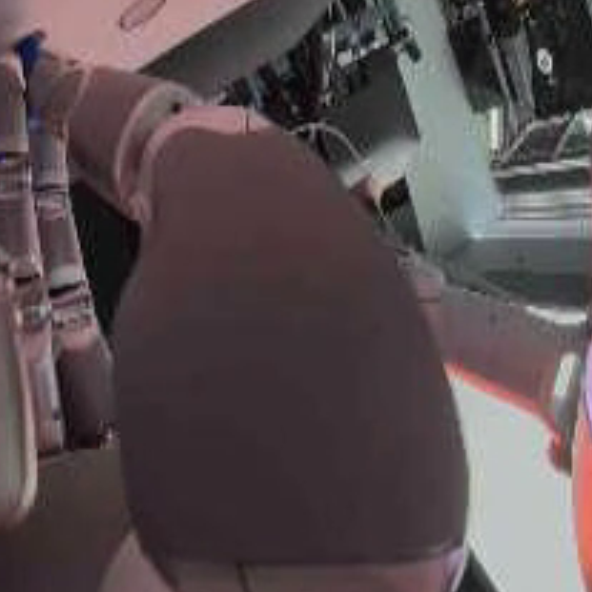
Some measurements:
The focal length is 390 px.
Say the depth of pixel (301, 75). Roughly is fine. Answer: 28 in.
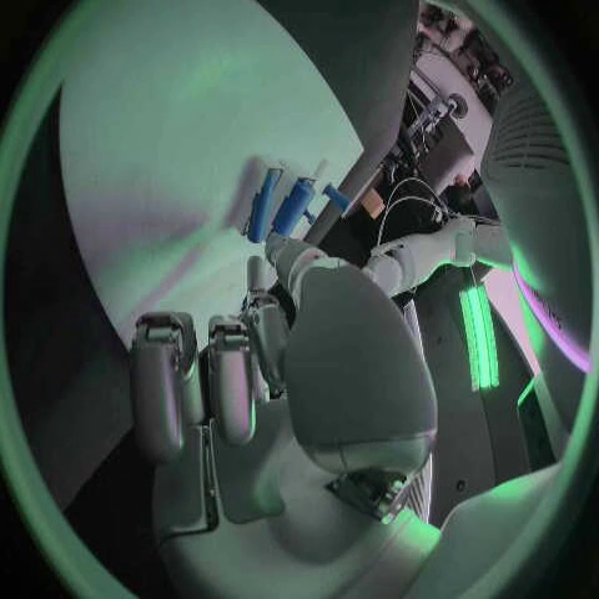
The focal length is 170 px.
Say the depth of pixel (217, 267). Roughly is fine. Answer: 7 in.
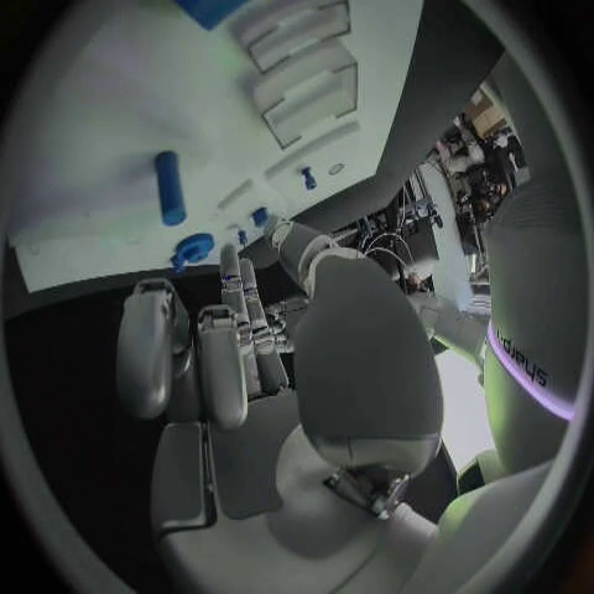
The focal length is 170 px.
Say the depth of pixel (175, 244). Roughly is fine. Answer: 8 in.
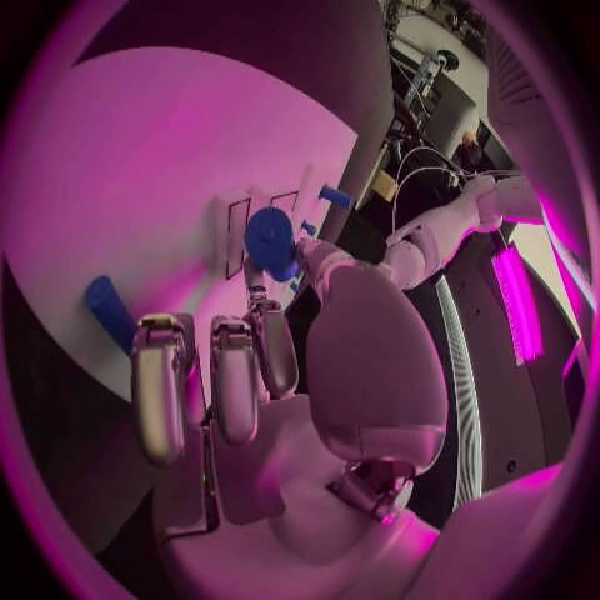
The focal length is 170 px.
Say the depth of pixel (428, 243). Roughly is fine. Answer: 12 in.
